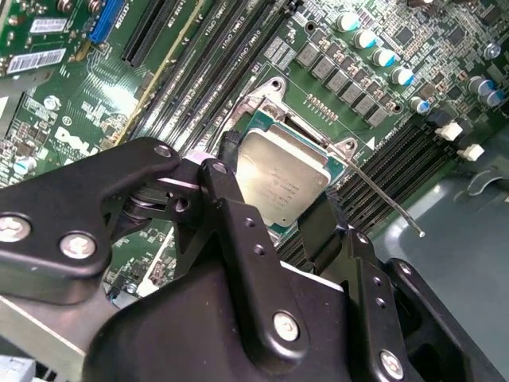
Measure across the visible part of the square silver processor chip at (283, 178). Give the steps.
Actual size ≈ 4.3 cm
Opposite edges: (241, 141), (311, 203)
Size in the image = √((311 - 241)² + (203 - 141)²) = 94 px
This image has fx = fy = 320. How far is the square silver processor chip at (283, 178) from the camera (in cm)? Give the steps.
Distance from the camera = focal length × actual size / size in the image = 320 × 4.3 / 94 = 14.6 cm
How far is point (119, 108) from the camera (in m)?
0.175
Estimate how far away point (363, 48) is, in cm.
16.0
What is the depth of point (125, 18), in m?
0.154
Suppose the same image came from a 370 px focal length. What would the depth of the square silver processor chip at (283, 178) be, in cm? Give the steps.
Distance from the camera = focal length × actual size / size in the image = 370 × 4.3 / 94 = 16.9 cm
